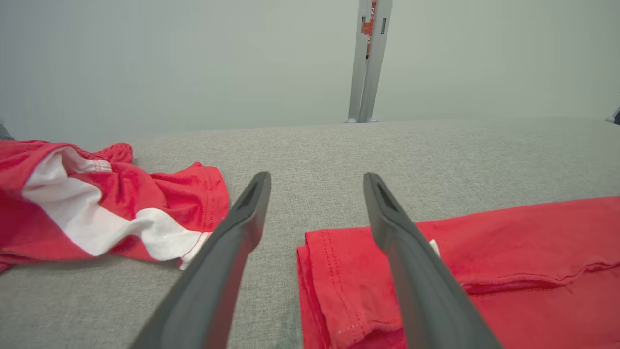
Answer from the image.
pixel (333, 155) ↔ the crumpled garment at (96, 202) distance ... 238 mm
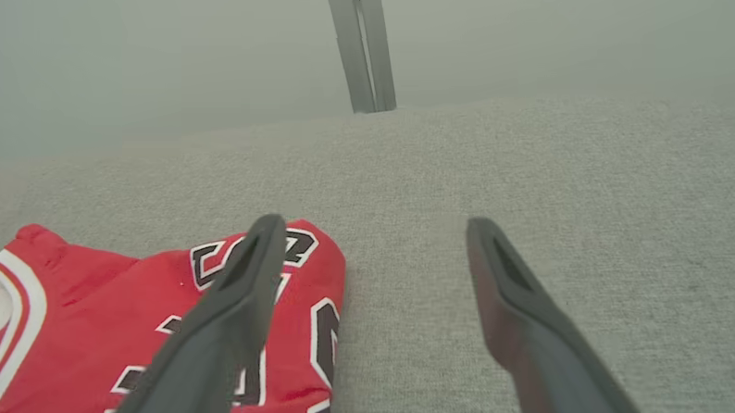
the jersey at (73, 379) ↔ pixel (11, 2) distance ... 829 mm
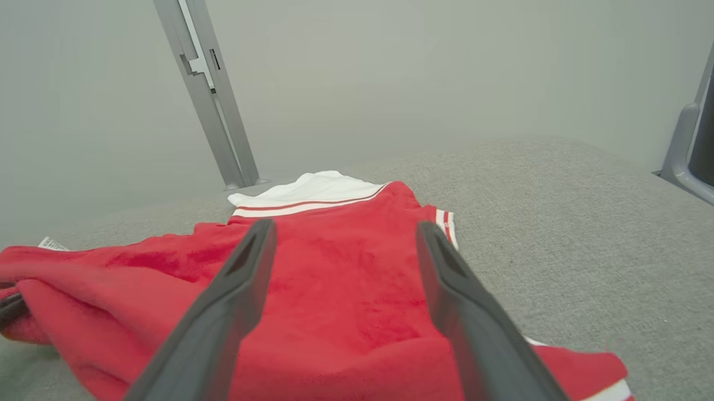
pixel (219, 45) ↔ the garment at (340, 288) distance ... 537 mm
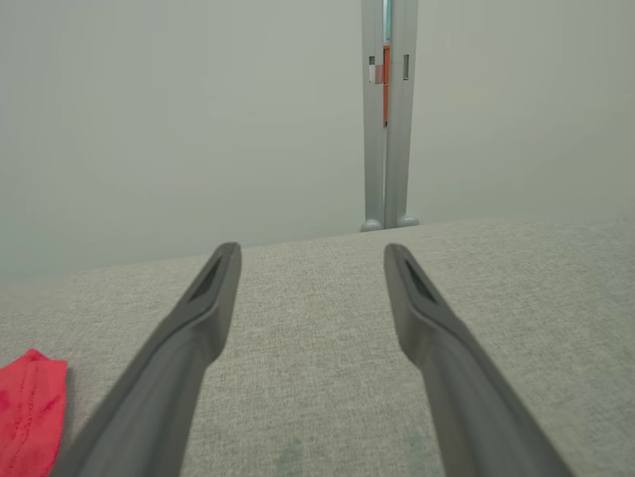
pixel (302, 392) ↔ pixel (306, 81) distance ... 468 mm
